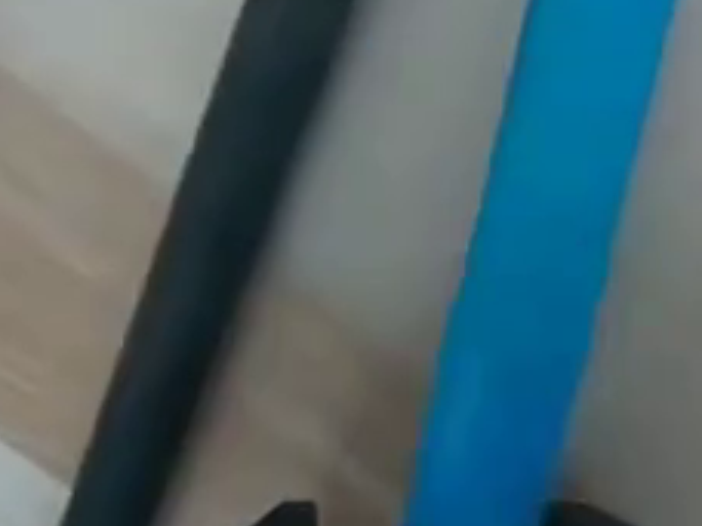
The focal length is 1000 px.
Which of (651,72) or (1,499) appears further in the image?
(1,499)

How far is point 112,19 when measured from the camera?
0.107m

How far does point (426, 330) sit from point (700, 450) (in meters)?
0.031

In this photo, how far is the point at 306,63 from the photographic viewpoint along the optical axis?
0.329ft

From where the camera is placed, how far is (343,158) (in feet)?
0.345

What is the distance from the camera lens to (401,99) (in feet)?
0.338

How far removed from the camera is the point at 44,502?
0.392 feet

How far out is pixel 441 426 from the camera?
0.099 m

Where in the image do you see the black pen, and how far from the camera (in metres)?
(201, 241), 0.105 metres

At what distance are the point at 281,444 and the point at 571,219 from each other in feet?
0.136

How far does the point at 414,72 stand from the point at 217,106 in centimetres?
2.0

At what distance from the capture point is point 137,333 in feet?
0.357

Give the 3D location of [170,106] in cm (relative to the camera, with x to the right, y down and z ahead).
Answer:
(-1.9, -1.6, 10.8)

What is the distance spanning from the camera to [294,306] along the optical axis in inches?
4.29

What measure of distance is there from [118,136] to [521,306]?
4.7cm

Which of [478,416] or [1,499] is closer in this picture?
[478,416]

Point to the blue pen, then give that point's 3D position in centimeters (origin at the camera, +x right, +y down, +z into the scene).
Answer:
(503, 426), at (1.5, 1.6, 9.7)

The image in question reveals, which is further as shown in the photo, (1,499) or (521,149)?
(1,499)

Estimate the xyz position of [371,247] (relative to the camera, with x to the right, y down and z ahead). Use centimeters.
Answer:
(0.2, -0.1, 10.6)
